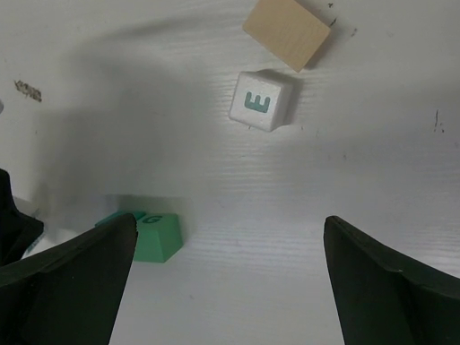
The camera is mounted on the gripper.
**Determine whether the tan block at pixel (279, 23) is down or up from the teal-green cube at pixel (159, 241) in the image.**
up

**Determine whether the teal-green cube at pixel (159, 241) must move left or right to become horizontally centred in the image.**
right

**in this photo, which way does the tan block at pixel (279, 23) have to slide to end up at the teal-green cube at pixel (159, 241): right or left?**
left

**Is the tan block at pixel (279, 23) too wide for the jaws at an opening of 0.05 m? Answer yes or no.**
no

**Starting at the small white block at pixel (261, 99) in the picture, would you move down or up to reach the tan block at pixel (279, 23)?**
up

**What horizontal direction, left or right, takes the teal-green cube at pixel (159, 241) to the small white block at pixel (261, 99) in this picture?**
right

